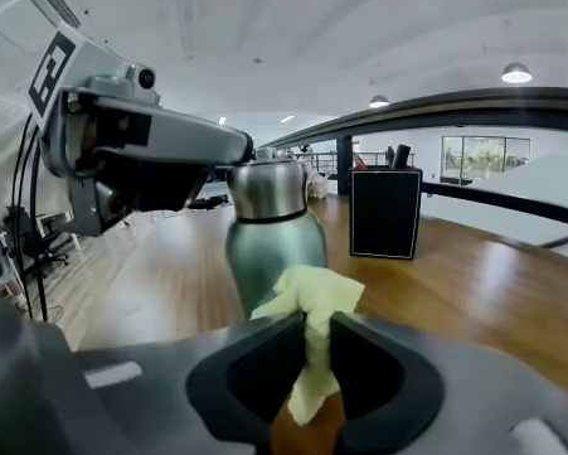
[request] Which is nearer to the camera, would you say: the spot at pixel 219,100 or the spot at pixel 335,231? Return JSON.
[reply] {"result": "spot at pixel 335,231"}
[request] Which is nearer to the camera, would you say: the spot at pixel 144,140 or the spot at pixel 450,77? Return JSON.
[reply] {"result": "spot at pixel 144,140"}
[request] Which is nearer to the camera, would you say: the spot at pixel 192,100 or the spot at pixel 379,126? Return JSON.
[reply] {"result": "spot at pixel 379,126"}
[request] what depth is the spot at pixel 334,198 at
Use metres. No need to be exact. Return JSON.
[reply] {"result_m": 0.63}
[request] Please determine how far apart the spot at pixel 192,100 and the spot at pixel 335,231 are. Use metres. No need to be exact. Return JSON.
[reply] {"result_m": 5.80}
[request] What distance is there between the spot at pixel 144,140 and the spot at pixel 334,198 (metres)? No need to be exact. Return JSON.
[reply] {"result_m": 0.59}
